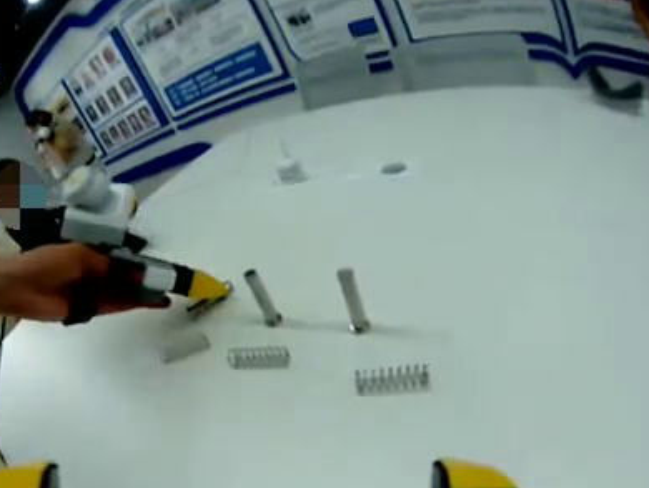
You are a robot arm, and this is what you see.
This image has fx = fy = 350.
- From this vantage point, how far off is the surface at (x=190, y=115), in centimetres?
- around 259.1 centimetres
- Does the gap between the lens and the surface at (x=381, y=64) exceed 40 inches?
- yep
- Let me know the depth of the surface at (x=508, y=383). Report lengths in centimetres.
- around 19.8 centimetres
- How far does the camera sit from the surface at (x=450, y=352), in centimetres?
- around 23.4 centimetres
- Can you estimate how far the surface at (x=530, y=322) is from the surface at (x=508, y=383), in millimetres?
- around 59 millimetres
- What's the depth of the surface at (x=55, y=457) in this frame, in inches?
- around 8.5 inches
